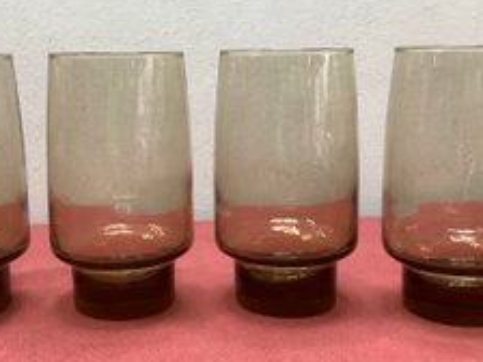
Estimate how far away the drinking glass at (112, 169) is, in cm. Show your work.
Endpoints: (120, 53), (120, 320)
Physical size ≈ 13.0 cm
Size in pixels = 320 - 53 = 267 px
Focal length ≈ 660 px
Distance = focal length × physical size / size in pixels = 660 × 13.0 / 267 = 32.1 cm
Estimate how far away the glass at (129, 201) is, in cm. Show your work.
Endpoints: (120, 51), (119, 319)
Physical size ≈ 13.1 cm
Size in pixels = √((120 - 119)² + (319 - 51)²) = 268 px
Distance = focal length × physical size / size in pixels = 660 × 13.1 / 268 = 32.3 cm
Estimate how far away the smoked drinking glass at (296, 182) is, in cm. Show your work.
Endpoints: (286, 50), (286, 318)
Physical size ≈ 13.0 cm
Size in pixels = 318 - 50 = 268 px
Distance = focal length × physical size / size in pixels = 660 × 13.0 / 268 = 32.0 cm
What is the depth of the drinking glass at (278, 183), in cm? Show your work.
Endpoints: (286, 49), (286, 318)
Physical size ≈ 13.1 cm
Size in pixels = 318 - 49 = 269 px
Distance = focal length × physical size / size in pixels = 660 × 13.1 / 269 = 32.1 cm
